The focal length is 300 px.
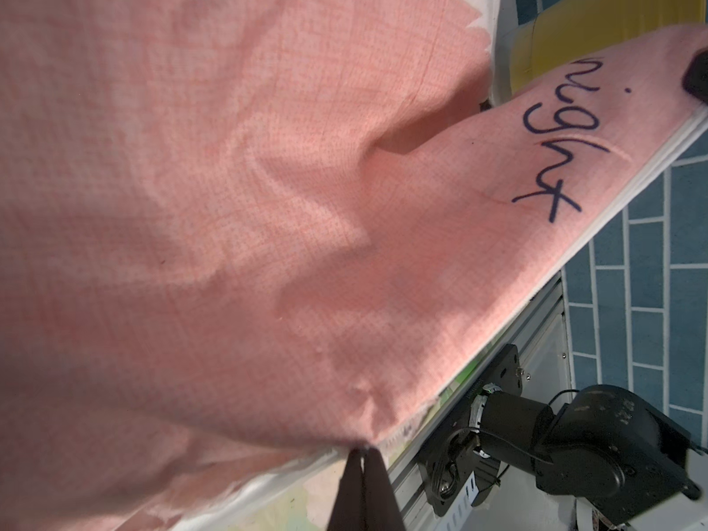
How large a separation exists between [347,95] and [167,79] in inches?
2.81

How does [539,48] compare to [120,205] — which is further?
[539,48]

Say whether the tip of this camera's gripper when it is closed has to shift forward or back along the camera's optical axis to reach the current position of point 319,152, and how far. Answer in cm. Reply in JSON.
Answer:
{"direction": "forward", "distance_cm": 4.4}

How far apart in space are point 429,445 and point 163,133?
27.9 cm

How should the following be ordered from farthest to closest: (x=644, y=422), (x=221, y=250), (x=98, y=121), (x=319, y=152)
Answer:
(x=644, y=422) → (x=319, y=152) → (x=221, y=250) → (x=98, y=121)

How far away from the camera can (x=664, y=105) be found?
4.98 inches

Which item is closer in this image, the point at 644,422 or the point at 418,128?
the point at 418,128

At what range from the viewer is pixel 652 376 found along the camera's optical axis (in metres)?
0.424

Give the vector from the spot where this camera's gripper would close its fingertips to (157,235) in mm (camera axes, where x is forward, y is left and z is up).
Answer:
(8, 70, 63)

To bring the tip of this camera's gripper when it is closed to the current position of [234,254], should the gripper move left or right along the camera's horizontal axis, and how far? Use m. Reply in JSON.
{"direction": "left", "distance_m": 0.049}

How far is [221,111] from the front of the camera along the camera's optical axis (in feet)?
0.337

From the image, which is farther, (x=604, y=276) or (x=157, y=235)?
(x=604, y=276)

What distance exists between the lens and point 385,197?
0.147 meters

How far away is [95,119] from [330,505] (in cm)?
22.3

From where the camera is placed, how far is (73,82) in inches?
3.16

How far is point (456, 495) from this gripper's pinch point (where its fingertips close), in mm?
261

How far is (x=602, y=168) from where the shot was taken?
11.9 cm

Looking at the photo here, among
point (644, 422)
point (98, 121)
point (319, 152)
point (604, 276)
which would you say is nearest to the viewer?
point (98, 121)

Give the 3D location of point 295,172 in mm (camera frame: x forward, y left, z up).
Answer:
(129, 24, 37)

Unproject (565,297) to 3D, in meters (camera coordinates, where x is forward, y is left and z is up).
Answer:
(0.482, -0.360, -0.050)

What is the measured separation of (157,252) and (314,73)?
0.086 m

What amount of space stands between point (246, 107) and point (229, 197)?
3.0 cm

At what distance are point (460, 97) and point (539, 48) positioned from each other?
19.8 cm

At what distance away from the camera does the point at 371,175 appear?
15.4 centimetres

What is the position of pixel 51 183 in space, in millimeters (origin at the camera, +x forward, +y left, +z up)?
(86, 82, 21)

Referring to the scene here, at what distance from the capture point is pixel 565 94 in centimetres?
14.2

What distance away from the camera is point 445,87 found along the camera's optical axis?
0.166m
